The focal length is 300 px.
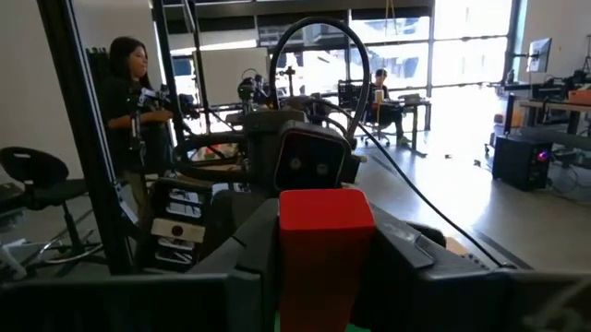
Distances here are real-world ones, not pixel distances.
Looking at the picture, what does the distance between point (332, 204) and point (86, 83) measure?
1.530ft

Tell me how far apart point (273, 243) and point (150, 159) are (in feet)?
5.658

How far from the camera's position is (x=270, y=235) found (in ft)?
0.248

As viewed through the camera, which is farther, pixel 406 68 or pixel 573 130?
pixel 406 68

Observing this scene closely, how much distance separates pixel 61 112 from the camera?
2.979m

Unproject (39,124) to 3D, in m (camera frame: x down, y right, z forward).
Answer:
(-0.352, -2.525, 2.930)

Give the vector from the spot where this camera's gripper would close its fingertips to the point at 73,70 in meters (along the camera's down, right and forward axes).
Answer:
(-0.143, -0.315, 0.299)

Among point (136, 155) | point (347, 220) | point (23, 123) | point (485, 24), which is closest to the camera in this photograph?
point (347, 220)

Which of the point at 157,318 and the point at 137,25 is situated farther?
the point at 137,25

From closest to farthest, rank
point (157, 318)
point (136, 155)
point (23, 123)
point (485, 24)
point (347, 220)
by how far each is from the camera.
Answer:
point (157, 318), point (347, 220), point (136, 155), point (23, 123), point (485, 24)

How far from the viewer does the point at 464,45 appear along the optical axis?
372.7 centimetres

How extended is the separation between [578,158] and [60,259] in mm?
4736

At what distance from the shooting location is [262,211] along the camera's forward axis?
9.1cm

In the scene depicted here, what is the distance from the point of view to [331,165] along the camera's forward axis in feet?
0.644

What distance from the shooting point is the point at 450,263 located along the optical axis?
0.062 metres

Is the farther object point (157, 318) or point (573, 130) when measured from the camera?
point (573, 130)

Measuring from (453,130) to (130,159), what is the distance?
12.621ft

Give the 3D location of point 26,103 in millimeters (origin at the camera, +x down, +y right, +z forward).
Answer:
(-550, -2597, 2868)

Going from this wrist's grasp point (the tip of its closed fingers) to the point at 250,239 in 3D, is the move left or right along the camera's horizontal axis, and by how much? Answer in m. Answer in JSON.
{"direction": "left", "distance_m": 0.021}

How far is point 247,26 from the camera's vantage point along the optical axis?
3.474 metres

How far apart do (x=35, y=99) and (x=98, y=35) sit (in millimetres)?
884

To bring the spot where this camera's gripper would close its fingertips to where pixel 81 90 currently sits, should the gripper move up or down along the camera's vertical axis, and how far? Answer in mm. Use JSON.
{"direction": "up", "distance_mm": 117}

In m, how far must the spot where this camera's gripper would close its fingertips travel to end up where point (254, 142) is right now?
0.102

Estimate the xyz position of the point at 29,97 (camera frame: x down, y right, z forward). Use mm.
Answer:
(-613, -2570, 2868)

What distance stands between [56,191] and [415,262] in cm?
245.6

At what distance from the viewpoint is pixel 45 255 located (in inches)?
89.33

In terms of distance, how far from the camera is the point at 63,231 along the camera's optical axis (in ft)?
8.433
